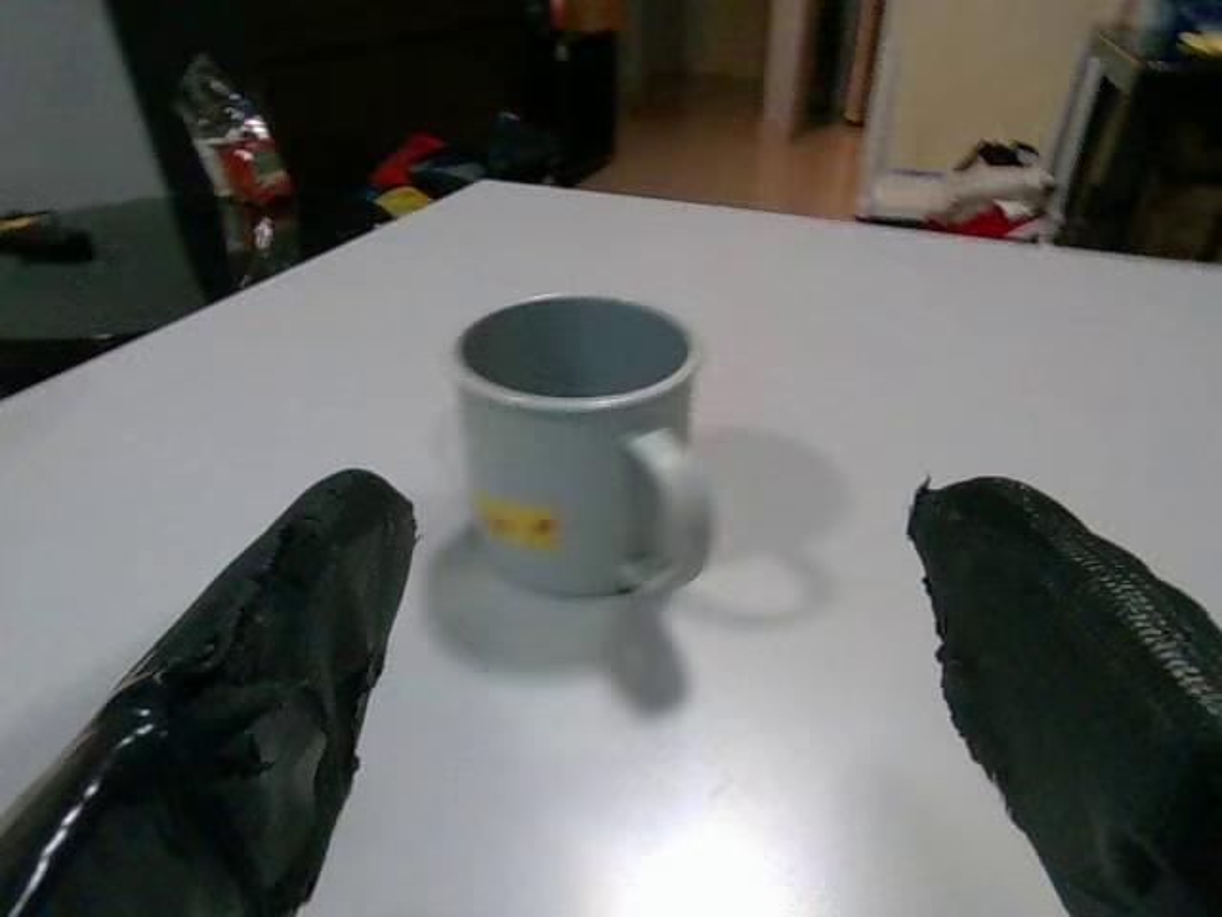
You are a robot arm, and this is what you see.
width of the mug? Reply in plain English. It's about 7.0 centimeters across.
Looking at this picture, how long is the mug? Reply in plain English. Probably 10.6 centimeters.
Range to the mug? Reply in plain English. It's 22.2 centimeters away.
